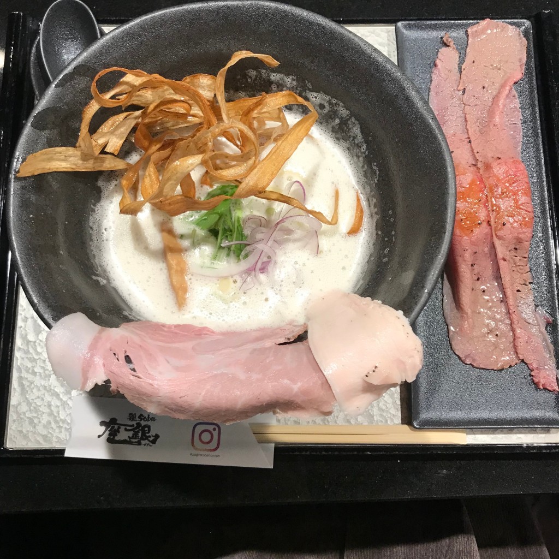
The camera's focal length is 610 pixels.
Input: please estimate depth for the crispy fried root vegetable topping @ x=185, y=148
(Unit: meters) Format: JSON
Output: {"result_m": 0.303}
Input: Estimate how far from the lens the sliced red onion is. (Unit: meters) Format: JSON
Output: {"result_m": 0.325}
Input: Tell me the distance between the camera and the wooden chopsticks. (Unit: meters) Format: JSON
Output: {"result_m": 0.334}
Input: what depth is the white creamy soup at
(Unit: meters) Format: JSON
Output: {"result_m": 0.325}
Input: Looking at this photo, what's the depth of the pink meat slice @ x=468, y=237, in meters? Format: JSON
Output: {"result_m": 0.339}
Input: Camera-wise, the point at x=364, y=369 or the chopped herb garnish, which is closer? Format: JSON
Output: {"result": "point at x=364, y=369"}
Input: What depth does the camera see the point at x=290, y=71 at, in meters? Format: JSON
Output: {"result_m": 0.314}
Input: does the camera sit more than 0.65 meters from the point at x=260, y=290
Format: JSON
Output: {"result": false}
